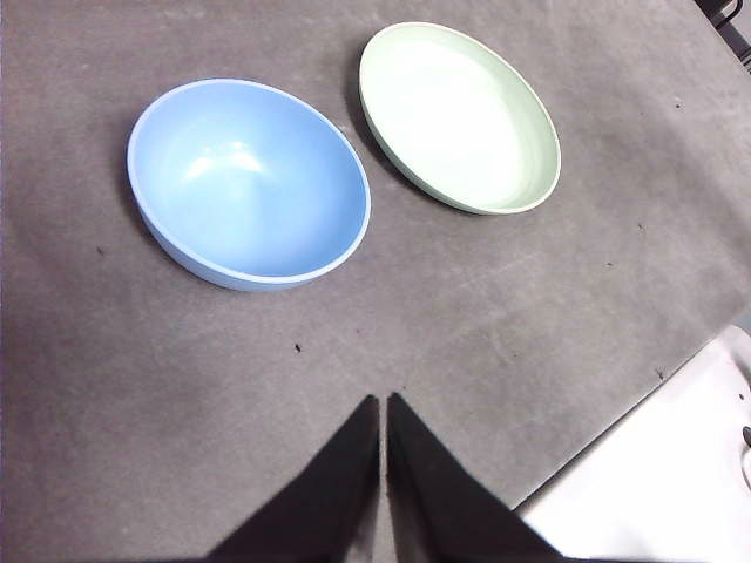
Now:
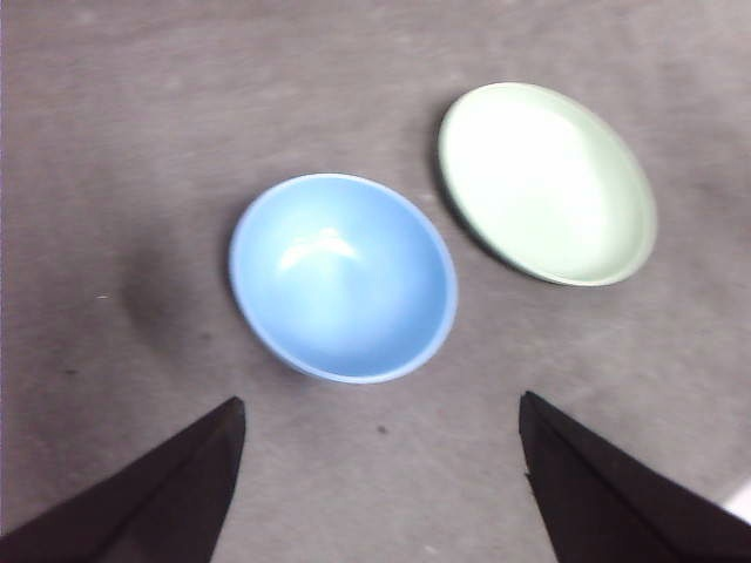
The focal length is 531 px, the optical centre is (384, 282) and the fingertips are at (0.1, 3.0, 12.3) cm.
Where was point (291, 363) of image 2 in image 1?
[195, 262]
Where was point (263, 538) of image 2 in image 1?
[167, 454]
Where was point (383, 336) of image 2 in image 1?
[297, 248]
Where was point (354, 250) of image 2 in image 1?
[266, 167]
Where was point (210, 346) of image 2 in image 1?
[106, 261]
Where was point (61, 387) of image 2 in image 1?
out of view
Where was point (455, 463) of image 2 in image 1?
[373, 379]
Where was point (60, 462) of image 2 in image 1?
out of view
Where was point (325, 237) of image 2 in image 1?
[234, 152]
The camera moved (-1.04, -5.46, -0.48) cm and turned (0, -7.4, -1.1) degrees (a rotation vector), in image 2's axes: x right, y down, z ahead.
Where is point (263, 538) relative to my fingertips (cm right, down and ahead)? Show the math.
In image 1: (167, 454)
Lens distortion: small
With the camera's turn undone = (167, 454) rotated by (0, 7.4, 1.1) degrees = (240, 443)
Disparity in y = 443 - 538 = -95 px
Pixels from centre = 443 - 282 = 161 px
Depth = (focal length · move down - pixels from centre · move ahead) / disparity = (531 · (-5.46) - 161 · (-0.48)) / (-95) = (-2899.26 - (-77.28)) / (-95) = -2821.98 / (-95) = 29.7 cm
Right of the camera = (x - centre x) · depth / focal length = (263 - 384) · 29.7 / 531 = -6.8 cm
Down from the camera = (y - centre y) · depth / focal length = (538 - 282) · 29.7 / 531 = 14.3 cm
From the fingertips = (right, down, depth) - fingertips = (-6.8, 14.3, 29.7) - (0.1, 3.0, 12.3) = (-6.9, 11.3, 17.4) cm
Is that point where the fingertips would close? no
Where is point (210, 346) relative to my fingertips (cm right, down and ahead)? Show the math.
In image 1: (106, 261)
Lens distortion: small
With the camera's turn undone = (106, 261) rotated by (0, 7.4, 1.1) degrees = (189, 258)
Disparity in y = 258 - 346 = -88 px
Pixels from centre = 258 - 282 = -24 px
Depth = (focal length · move down - pixels from centre · move ahead) / disparity = (531 · (-5.46) - (-24) · (-0.48)) / (-88) = (-2899.26 - 11.52) / (-88) = -2910.78 / (-88) = 33.1 cm
Right of the camera = (x - centre x) · depth / focal length = (210 - 384) · 33.1 / 531 = -10.8 cm
Down from the camera = (y - centre y) · depth / focal length = (346 - 282) · 33.1 / 531 = 4.0 cm
From the fingertips = (right, down, depth) - fingertips = (-10.8, 4.0, 33.1) - (0.1, 3.0, 12.3) = (-10.9, 1.0, 20.8) cm
Is that point where the fingertips would close? no
